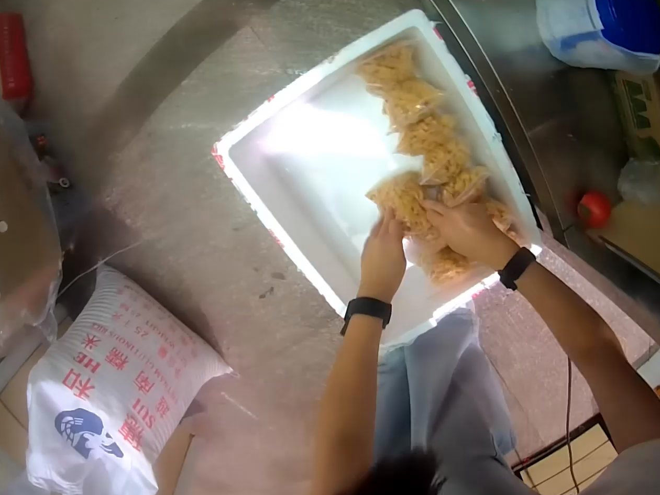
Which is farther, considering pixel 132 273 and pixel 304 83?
pixel 132 273

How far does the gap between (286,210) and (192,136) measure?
245 mm

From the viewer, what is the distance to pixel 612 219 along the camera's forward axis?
16.25 inches

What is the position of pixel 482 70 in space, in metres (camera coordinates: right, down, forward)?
(0.222, -0.266, 0.393)

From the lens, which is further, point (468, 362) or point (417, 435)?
point (468, 362)

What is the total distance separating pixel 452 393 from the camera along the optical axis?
0.442 metres

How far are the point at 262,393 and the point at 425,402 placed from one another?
0.568m

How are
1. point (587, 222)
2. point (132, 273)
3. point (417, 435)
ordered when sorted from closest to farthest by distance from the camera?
point (417, 435), point (587, 222), point (132, 273)

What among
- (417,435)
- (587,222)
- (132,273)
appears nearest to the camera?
(417,435)

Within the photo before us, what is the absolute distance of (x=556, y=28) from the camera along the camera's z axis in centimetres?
29.8

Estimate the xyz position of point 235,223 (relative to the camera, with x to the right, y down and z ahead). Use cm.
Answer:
(-19.3, -4.8, 63.7)

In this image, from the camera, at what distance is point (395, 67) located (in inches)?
16.49

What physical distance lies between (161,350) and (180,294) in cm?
17.3

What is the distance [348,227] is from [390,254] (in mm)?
177

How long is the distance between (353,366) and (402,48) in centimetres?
43.8

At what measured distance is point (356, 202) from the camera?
592 millimetres

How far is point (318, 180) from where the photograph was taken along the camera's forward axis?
1.894 feet

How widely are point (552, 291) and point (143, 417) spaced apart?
69.7 cm

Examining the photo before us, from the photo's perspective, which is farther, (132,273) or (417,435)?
(132,273)

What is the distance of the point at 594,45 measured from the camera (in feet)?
0.846

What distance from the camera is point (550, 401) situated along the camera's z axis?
0.850 m

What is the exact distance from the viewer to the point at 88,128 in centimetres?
55.0

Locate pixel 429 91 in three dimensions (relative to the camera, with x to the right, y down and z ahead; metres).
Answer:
(0.143, -0.231, 0.424)
